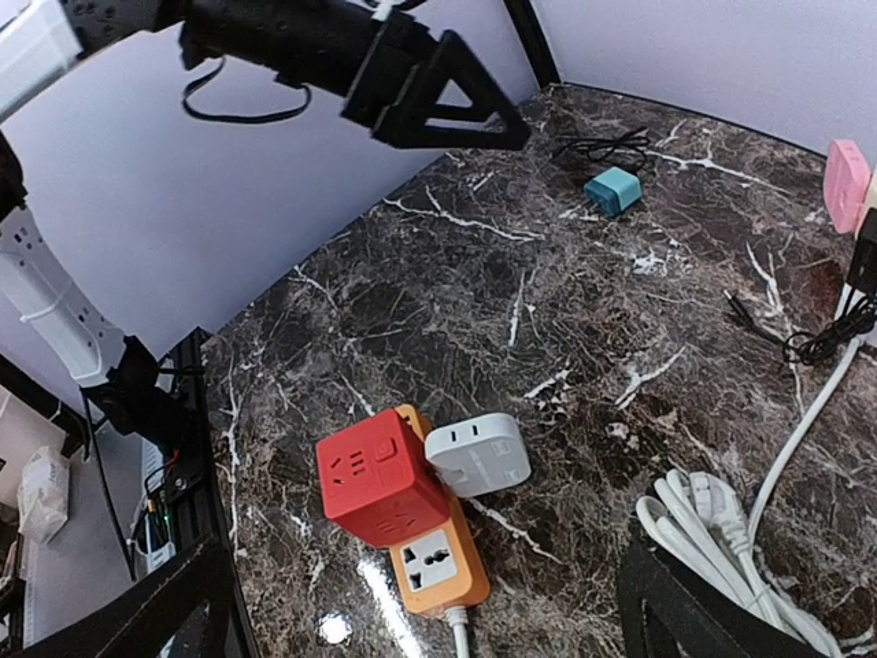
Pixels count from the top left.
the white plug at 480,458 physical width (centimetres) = 5.2
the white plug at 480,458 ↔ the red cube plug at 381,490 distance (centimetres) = 6.0
